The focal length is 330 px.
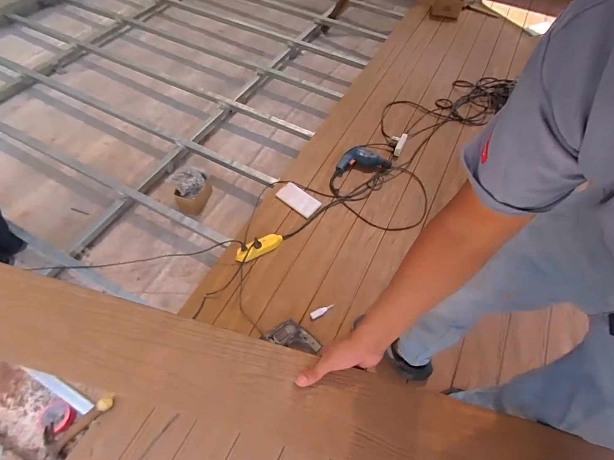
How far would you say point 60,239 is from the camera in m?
1.453

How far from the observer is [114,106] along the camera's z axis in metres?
1.845

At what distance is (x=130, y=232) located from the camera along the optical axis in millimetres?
1583

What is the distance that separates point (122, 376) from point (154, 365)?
47mm

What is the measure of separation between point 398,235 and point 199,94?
141.1 cm

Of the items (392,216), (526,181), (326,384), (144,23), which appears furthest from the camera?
(144,23)

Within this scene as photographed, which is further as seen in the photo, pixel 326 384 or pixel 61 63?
pixel 61 63

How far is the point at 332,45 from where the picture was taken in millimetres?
2390

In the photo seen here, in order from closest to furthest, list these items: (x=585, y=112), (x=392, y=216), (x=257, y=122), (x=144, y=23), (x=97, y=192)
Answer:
1. (x=585, y=112)
2. (x=392, y=216)
3. (x=97, y=192)
4. (x=257, y=122)
5. (x=144, y=23)

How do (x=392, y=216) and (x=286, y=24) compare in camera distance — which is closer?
(x=392, y=216)

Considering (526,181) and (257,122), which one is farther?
(257,122)

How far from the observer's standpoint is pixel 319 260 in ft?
4.537

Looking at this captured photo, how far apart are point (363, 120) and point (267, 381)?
1.564 m

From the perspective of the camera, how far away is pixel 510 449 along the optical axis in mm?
546

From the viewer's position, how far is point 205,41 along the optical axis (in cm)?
231.7

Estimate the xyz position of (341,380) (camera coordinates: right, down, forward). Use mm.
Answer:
(60, 258, 570)

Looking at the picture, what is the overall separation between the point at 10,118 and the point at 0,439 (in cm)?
170.6

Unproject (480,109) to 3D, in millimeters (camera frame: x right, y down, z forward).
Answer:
(967, -672, 1858)

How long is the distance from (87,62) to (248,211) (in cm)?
152.1

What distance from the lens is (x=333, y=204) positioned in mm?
1516

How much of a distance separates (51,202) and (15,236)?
254 mm

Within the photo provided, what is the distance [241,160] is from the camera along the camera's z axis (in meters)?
1.876

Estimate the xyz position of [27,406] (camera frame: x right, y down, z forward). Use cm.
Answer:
(-97.8, 61.8, 116.8)
